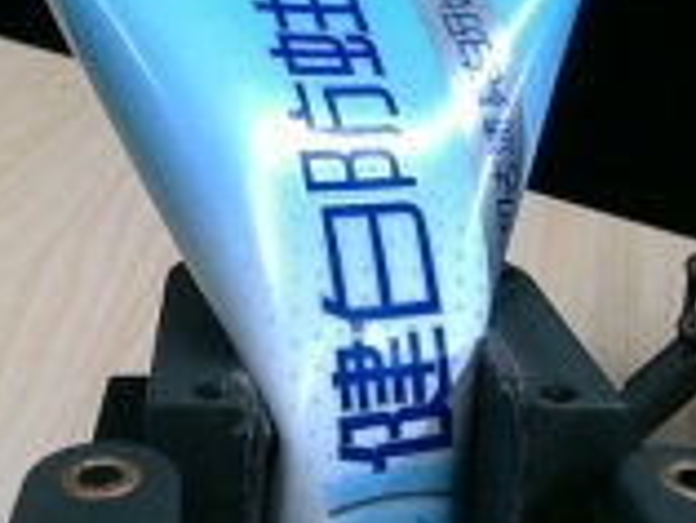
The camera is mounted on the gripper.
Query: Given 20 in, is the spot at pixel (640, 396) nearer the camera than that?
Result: yep
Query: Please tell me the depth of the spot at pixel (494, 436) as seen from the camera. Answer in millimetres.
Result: I'd estimate 81 mm.
